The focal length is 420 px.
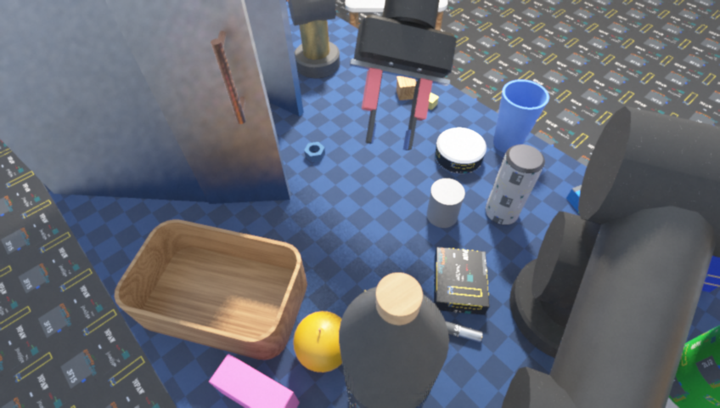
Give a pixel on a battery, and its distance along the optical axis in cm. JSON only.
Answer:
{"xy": [464, 332], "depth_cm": 55.9}

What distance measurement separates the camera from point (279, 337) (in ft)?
1.747

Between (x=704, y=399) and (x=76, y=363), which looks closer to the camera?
(x=704, y=399)

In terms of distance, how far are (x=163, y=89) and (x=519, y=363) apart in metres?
0.566

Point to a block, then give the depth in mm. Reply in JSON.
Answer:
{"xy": [405, 87], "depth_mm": 834}

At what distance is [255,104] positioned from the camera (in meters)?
0.543

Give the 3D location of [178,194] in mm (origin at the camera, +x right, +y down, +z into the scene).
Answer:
(-300, -16, 699)

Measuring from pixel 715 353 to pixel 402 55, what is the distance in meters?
0.439

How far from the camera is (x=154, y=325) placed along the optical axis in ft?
1.804

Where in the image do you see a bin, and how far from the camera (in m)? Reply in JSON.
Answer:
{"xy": [215, 288], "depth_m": 0.614}

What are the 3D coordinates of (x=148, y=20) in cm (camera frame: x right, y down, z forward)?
(-22.4, -19.3, 44.6)

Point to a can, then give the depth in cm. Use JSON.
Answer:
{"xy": [460, 150], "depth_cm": 72.4}

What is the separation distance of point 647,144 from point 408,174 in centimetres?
42.4

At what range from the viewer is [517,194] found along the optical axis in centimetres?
60.7

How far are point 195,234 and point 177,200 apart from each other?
0.129 metres

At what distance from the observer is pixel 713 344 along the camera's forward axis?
42.0cm

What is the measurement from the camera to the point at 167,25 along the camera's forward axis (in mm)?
451

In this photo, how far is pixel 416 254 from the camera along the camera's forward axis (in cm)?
64.6

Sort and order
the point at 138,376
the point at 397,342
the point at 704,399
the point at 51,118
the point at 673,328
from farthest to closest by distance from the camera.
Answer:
the point at 138,376 > the point at 51,118 > the point at 704,399 > the point at 673,328 > the point at 397,342

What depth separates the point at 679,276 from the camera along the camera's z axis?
331 mm

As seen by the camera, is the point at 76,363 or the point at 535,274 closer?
the point at 535,274
